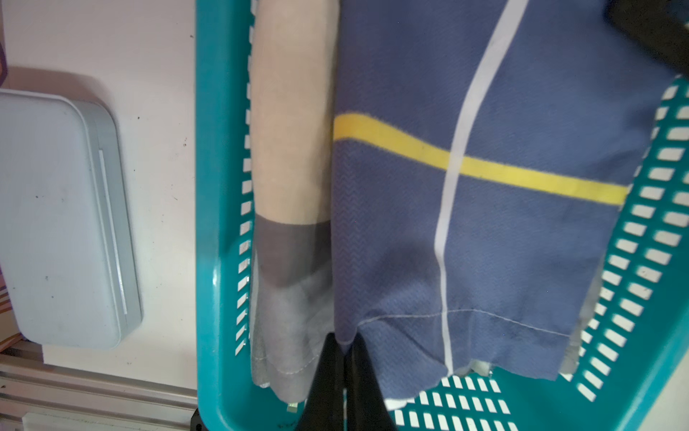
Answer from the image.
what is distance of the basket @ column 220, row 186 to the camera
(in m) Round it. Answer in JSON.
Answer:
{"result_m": 0.10}
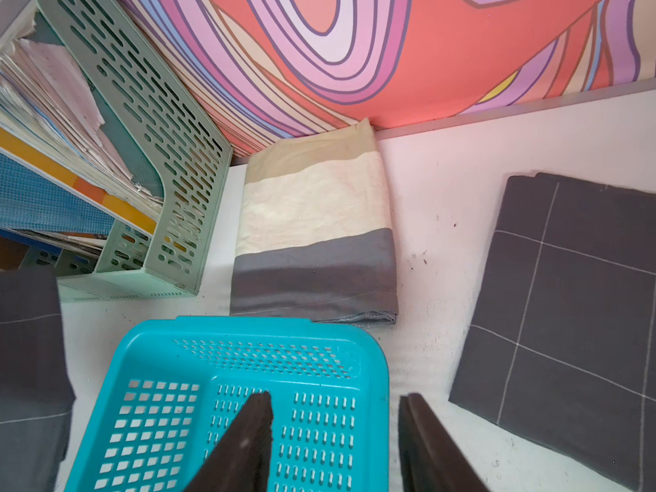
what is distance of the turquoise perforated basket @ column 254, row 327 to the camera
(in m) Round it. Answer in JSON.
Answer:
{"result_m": 0.26}
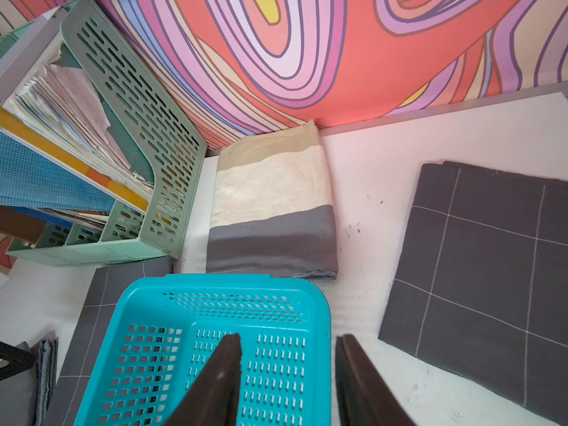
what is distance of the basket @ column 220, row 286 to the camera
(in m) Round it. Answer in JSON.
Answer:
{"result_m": 0.27}
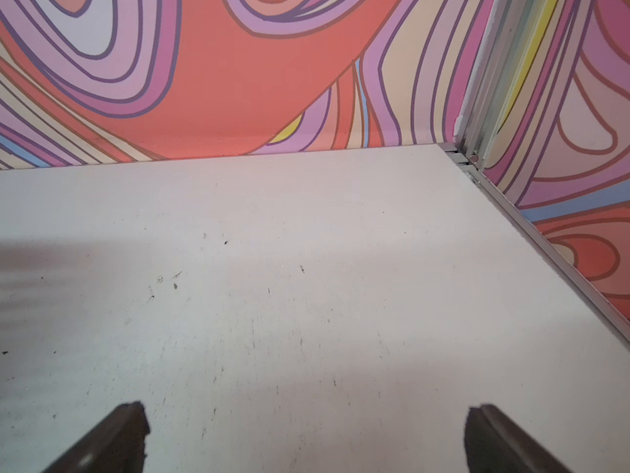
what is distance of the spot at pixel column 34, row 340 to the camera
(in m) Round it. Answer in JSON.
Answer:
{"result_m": 0.21}
